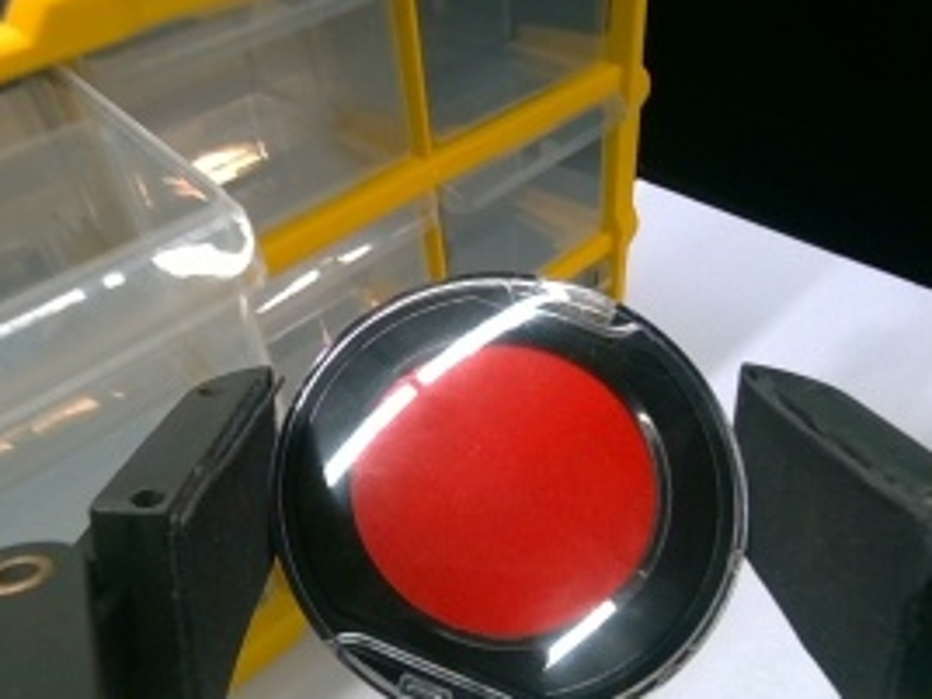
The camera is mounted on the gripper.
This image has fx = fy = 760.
In the real world, how wide is the round red-centred disc (centimeters)?

about 3.3 cm

Need depth of the round red-centred disc from the camera. I need it in centimeters.

about 8.3 cm

